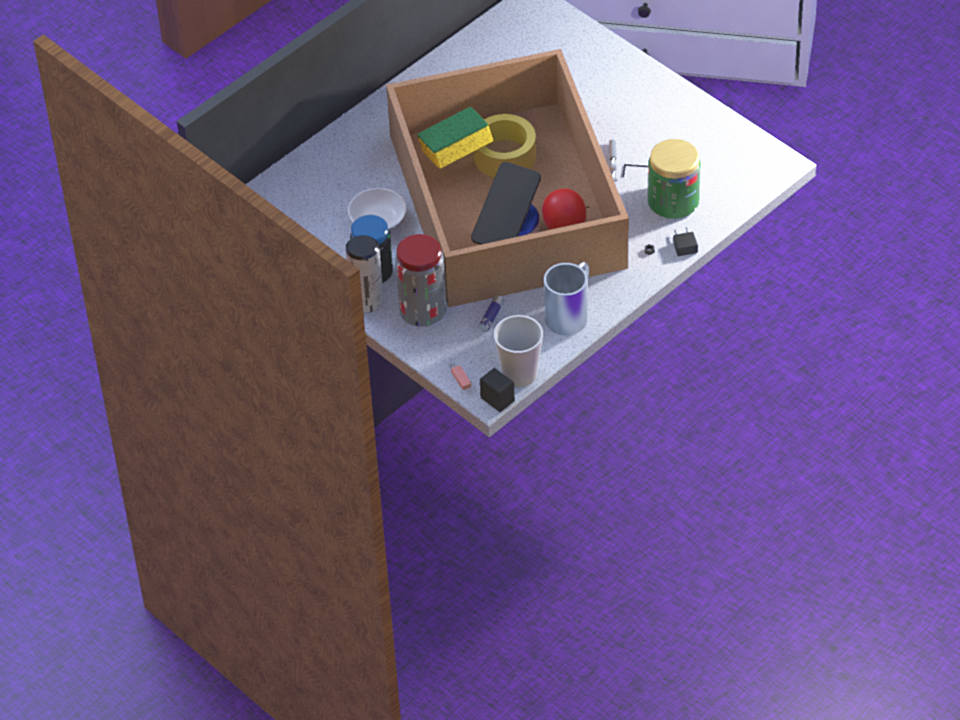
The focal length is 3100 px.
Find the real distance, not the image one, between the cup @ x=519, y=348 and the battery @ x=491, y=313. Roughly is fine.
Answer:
0.1 m
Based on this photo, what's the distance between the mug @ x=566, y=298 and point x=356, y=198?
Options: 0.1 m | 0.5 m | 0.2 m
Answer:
0.5 m
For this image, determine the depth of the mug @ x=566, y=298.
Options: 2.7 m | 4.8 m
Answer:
4.8 m
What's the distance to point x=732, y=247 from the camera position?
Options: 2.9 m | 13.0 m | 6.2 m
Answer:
6.2 m
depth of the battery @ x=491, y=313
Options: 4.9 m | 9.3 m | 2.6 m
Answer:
4.9 m
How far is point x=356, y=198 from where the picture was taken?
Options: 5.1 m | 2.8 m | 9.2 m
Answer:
5.1 m
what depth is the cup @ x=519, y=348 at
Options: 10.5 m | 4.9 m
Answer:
4.9 m
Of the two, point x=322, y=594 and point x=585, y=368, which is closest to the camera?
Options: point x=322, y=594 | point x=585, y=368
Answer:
point x=322, y=594
